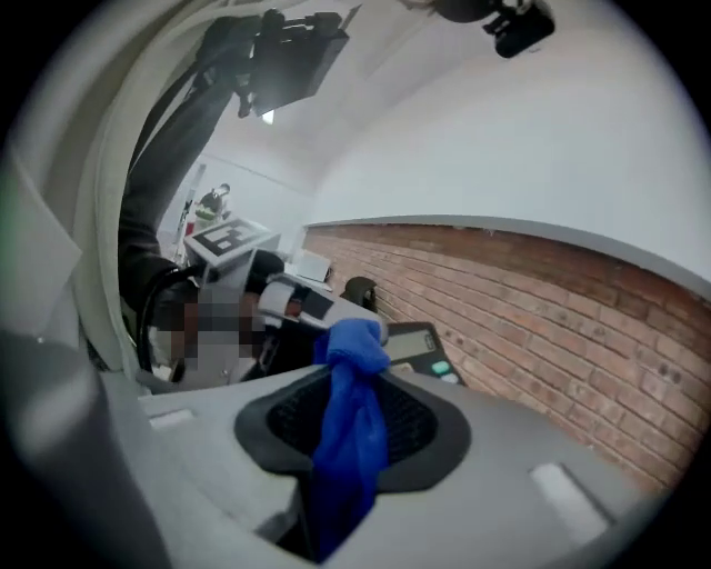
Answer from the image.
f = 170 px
Depth reading at point column 268, row 140?
A) 266.9 cm
B) 565.5 cm
A
I'd like to know the distance between point column 403, row 135 and the cloth at column 350, row 429.
A) 341.7 cm
B) 710.9 cm
C) 78.9 cm
D) 164.2 cm
D
Can you tell how far point column 424, row 267 is from the camera?
A) 83.5 cm
B) 45.8 cm
A
Does point column 372, row 159 or the cloth at column 350, row 429 sit farther from the camera?
A) the cloth at column 350, row 429
B) point column 372, row 159
B
Distance between point column 480, row 245 and point column 257, row 219 please
A) 385.6 cm
B) 801.9 cm
C) 185.5 cm
D) 89.2 cm
A
How far is point column 388, row 169 from me, looking through this camera?
A) 30.8 cm
B) 58.5 cm
C) 111.2 cm
D) 211.2 cm
C
Which is the more faraway one, point column 257, row 219 or point column 403, row 135?
A) point column 403, row 135
B) point column 257, row 219
B
